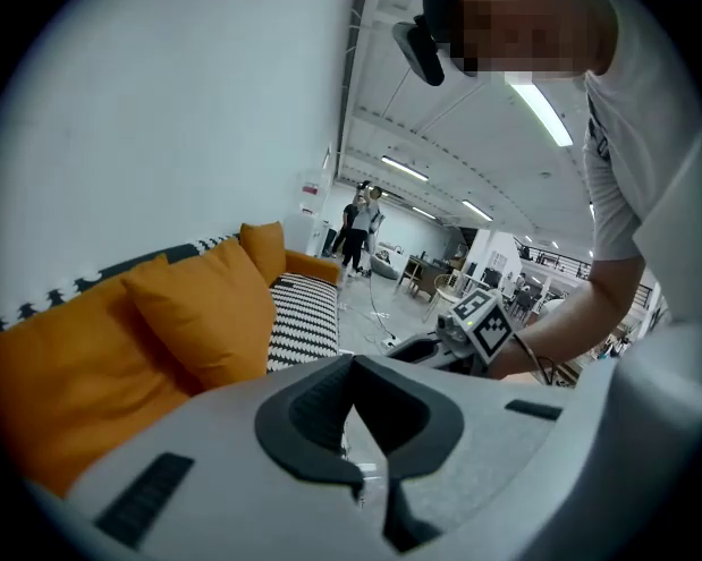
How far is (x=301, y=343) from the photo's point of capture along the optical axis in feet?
2.24

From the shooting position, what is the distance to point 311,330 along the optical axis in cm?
79.1

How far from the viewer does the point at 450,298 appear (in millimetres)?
2183

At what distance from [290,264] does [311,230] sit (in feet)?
1.72

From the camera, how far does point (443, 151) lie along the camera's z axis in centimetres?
264.2

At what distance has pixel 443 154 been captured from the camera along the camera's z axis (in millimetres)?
2697

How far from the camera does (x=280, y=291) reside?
102.0 cm

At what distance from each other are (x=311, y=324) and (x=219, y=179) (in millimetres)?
799

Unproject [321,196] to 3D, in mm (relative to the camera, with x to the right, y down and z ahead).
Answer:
(-328, -927, 1753)

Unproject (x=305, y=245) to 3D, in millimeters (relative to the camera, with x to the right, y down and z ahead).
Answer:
(-487, -376, 1775)

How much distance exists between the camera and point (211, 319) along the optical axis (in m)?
0.28

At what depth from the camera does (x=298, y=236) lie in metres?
1.76

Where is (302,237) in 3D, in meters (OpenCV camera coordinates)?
(-0.522, -0.460, 1.757)

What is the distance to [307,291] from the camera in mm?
1159
